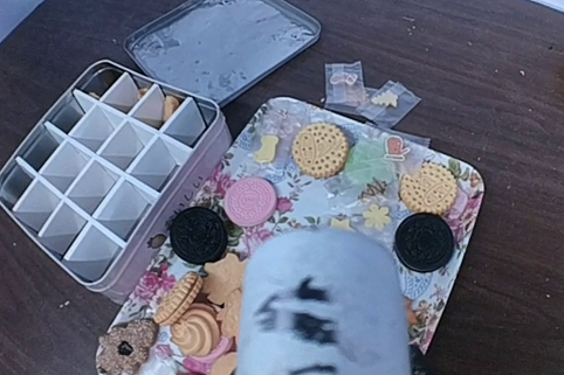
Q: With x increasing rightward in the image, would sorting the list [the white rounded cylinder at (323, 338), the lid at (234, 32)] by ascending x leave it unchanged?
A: no
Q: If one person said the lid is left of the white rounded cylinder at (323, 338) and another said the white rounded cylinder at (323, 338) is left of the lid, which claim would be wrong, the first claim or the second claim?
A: the second claim
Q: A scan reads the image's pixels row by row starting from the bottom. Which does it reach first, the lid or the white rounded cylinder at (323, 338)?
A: the white rounded cylinder
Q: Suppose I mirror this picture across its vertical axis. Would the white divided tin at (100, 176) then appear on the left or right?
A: right
